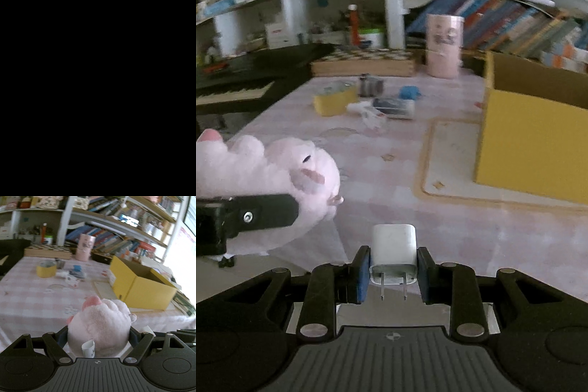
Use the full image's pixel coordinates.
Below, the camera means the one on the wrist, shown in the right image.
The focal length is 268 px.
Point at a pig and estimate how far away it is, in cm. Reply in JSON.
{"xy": [266, 174], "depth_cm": 13.8}
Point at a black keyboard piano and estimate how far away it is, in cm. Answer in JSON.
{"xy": [223, 92], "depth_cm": 67.8}
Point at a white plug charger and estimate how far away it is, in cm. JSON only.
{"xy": [393, 254], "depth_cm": 11.8}
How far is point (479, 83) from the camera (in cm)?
59.0
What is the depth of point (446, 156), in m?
0.353
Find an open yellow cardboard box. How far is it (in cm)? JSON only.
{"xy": [562, 131], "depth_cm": 22.7}
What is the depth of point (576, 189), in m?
0.259
